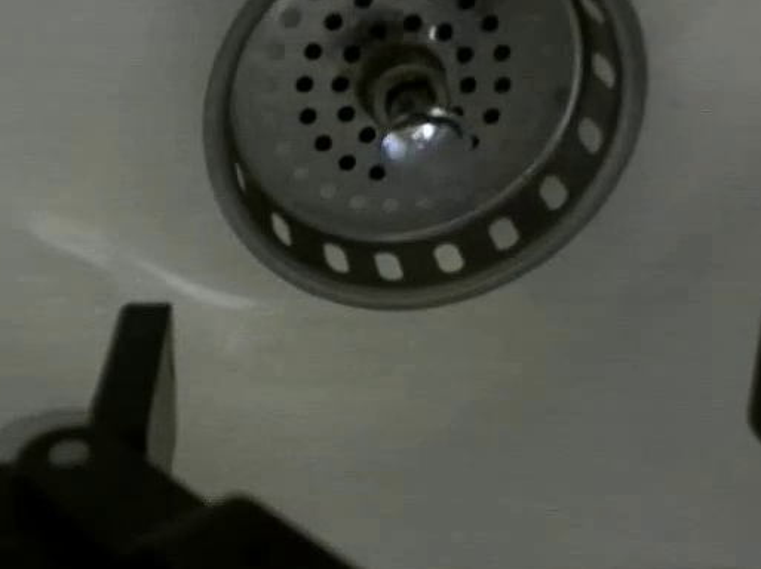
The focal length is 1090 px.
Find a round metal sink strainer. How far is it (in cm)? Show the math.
Location: (429, 67)
Edges: (208, 105), (641, 105)
Span in the image = 641 - 208 = 433 px
True span ~ 8.9 cm
Distance from the camera = focal length * true span / span in the image = 1090 * 8.9 / 433 = 22.4 cm
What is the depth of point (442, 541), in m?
0.29
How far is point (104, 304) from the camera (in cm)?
25.7
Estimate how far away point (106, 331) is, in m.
0.26
